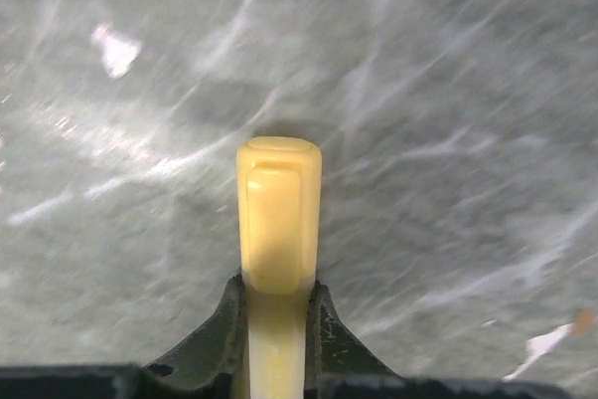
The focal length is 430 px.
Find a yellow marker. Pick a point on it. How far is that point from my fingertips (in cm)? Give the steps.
Where the fingertips would meet: pixel (287, 290), depth: about 14.9 cm
Yellow marker: pixel (278, 161), depth: about 11.0 cm
Ahead = object depth - fingertip depth = 11.0 - 14.9 = -3.9 cm
Right of the fingertips: about -0.1 cm
Down from the fingertips: about -3.7 cm
Straight-line distance = sqrt(ahead^2 + right^2 + down^2) = sqrt((-3.9)^2 + (-0.1)^2 + (-3.7)^2) = 5.4 cm
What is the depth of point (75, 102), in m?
0.120
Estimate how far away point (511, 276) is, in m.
0.150
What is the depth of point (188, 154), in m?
0.127
